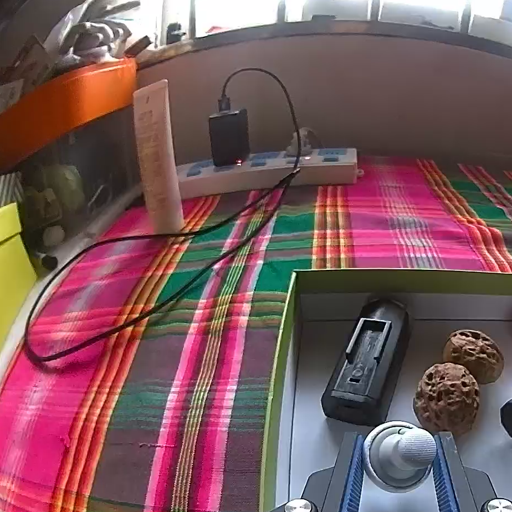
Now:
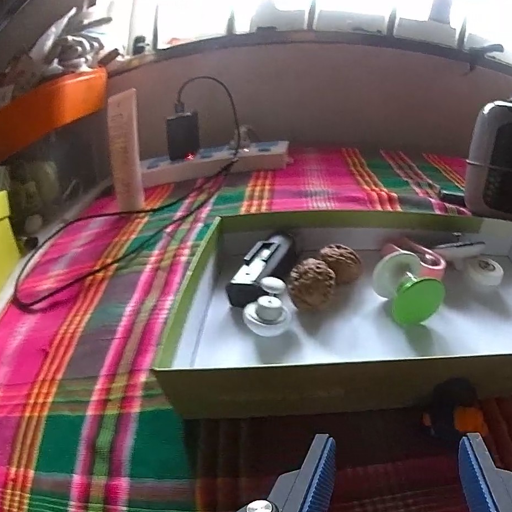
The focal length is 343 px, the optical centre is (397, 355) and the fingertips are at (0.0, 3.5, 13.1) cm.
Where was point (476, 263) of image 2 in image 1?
out of view
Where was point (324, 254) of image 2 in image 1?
[458, 347]
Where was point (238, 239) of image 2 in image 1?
[321, 300]
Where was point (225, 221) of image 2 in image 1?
[303, 277]
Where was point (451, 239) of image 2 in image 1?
out of view
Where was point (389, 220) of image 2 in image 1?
out of view
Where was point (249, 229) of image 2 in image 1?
[336, 290]
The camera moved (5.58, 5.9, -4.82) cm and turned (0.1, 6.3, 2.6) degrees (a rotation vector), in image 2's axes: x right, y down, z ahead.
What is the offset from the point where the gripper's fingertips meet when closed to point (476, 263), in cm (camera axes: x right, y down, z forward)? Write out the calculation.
Same point in image 1: out of view, so can't triangulate
Depth ≈ 23.3 cm
Right of the camera ≈ 5.6 cm
Down from the camera ≈ -6.6 cm
Offset = (right, down, depth) - fingertips = (5.6, -6.6, 23.3) - (0.0, 3.5, 13.1) = (5.6, -10.1, 10.2) cm
Is that point where the fingertips would close? no
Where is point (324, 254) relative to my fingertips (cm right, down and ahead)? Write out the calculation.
Same point in image 1: (458, 347)
Lens distortion: small
Without the rotation = (458, 347) rotated by (-0.1, -6.3, -2.6) degrees = (419, 346)
Parallax in x = 419 - 324 = 95 px
Pixels from centre = 419 - 397 = 22 px
Depth = (focal length * move right - pixels from centre * move ahead) / parallax = (343 * 5.58 - 22 * (-4.82)) / 95 = (1913.94 - (-106.04)) / 95 = 2019.98 / 95 = 21.3 cm
Right of the camera ≈ -4.7 cm
Down from the camera ≈ -6.6 cm
Offset = (right, down, depth) - fingertips = (-4.7, -6.6, 21.3) - (0.0, 3.5, 13.1) = (-4.7, -10.1, 8.2) cm
Is that point where the fingertips would close? no
